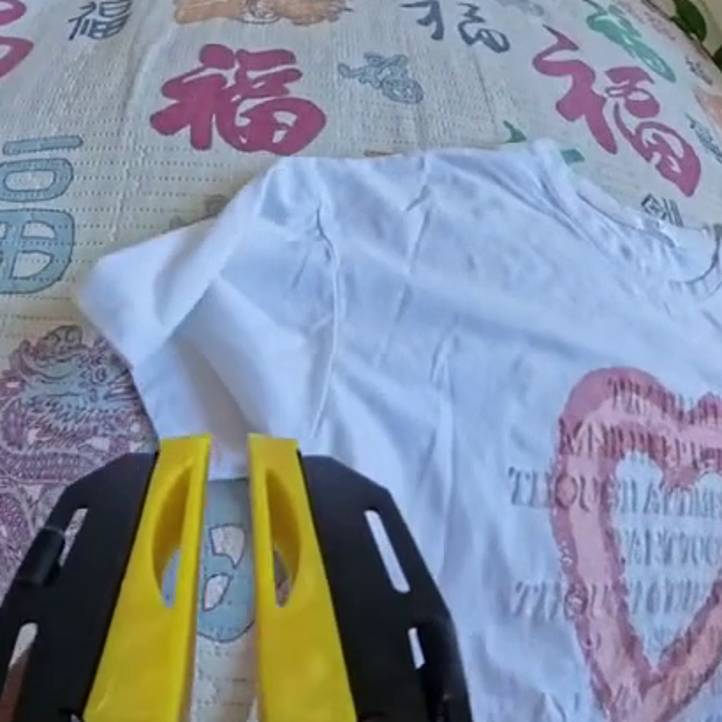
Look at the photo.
Do you think pixel (361, 240) or pixel (351, 691) is closer to the camera? Pretty sure it's pixel (351, 691).
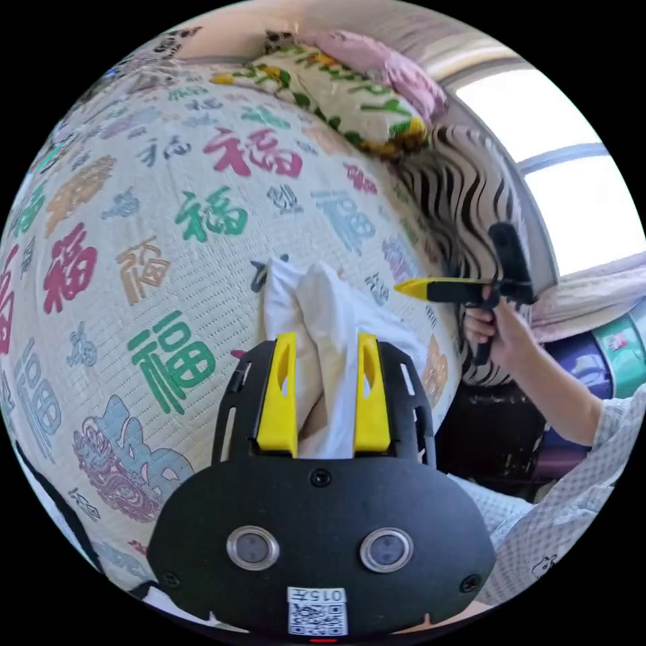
Do you think pixel (443, 239) or pixel (264, 200) is closer to the camera? Pretty sure it's pixel (264, 200).
